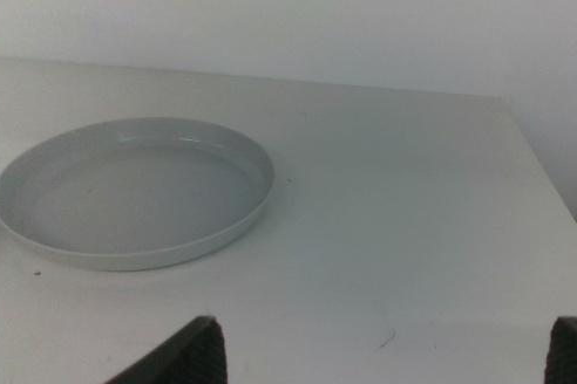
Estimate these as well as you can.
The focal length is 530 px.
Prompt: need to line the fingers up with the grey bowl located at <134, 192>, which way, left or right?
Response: left

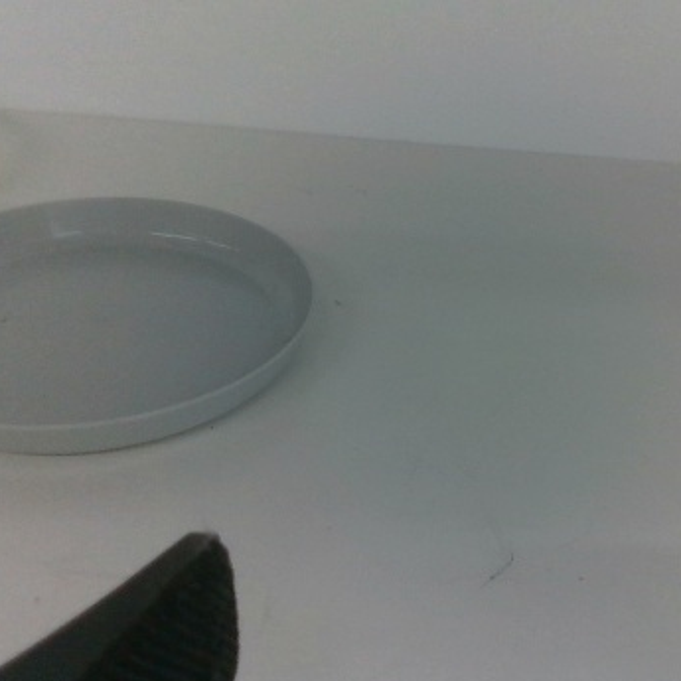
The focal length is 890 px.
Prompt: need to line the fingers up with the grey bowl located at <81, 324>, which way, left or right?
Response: left

